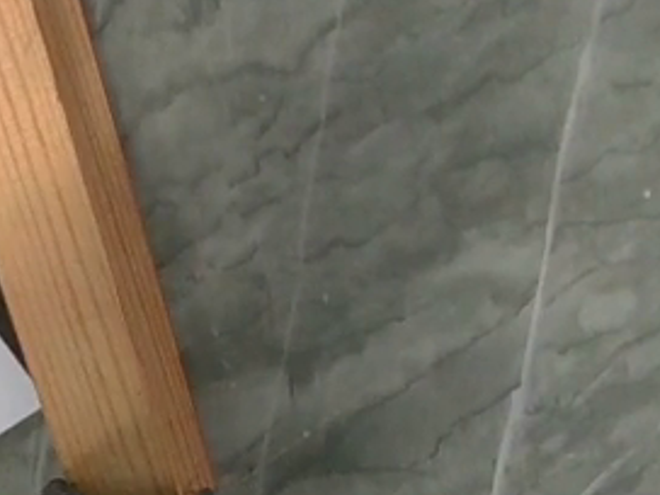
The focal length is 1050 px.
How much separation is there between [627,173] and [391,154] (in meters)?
0.039

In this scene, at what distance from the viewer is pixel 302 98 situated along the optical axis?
0.157m

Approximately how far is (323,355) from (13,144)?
0.199 feet

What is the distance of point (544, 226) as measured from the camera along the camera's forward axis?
0.172 metres

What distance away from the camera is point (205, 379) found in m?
0.160

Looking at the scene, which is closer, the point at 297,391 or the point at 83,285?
the point at 83,285

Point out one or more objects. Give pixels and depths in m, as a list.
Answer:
- wooden rail (10, 61): 0.127 m

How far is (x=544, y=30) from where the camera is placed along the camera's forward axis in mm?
166

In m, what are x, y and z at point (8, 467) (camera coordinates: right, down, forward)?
(-0.049, 0.034, 0.154)

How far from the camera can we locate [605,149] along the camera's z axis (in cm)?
17.2

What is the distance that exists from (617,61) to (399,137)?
1.40 inches

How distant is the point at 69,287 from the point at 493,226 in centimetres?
7.0

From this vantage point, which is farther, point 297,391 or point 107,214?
point 297,391

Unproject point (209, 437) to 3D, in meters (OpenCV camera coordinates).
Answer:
(-0.019, 0.030, 0.162)

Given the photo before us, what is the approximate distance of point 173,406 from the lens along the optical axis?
0.143 meters

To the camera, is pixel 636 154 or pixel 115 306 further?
pixel 636 154

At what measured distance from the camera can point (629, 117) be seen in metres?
0.172

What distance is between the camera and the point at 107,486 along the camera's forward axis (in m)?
0.134
